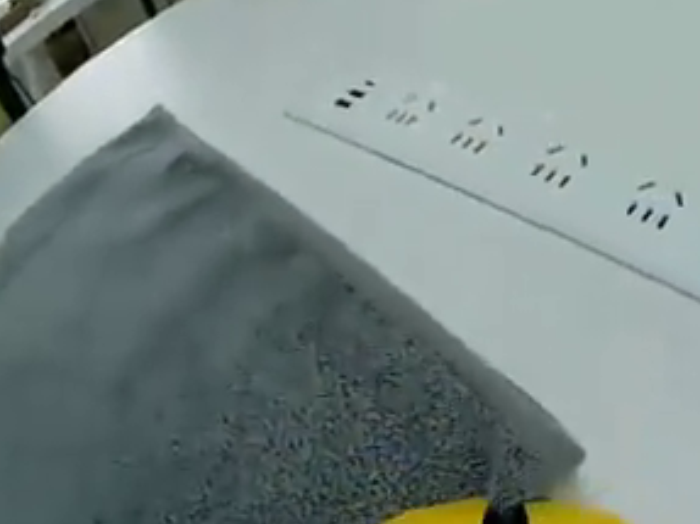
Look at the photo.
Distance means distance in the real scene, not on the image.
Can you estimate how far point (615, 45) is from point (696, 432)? 223 millimeters.
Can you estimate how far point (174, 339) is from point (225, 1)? 472 millimeters.
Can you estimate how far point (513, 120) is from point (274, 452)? 172 millimeters.
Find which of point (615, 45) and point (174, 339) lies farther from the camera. Point (615, 45).
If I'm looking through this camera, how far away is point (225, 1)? 525 millimeters.
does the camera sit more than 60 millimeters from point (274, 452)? Yes.
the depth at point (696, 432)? 111 millimeters.
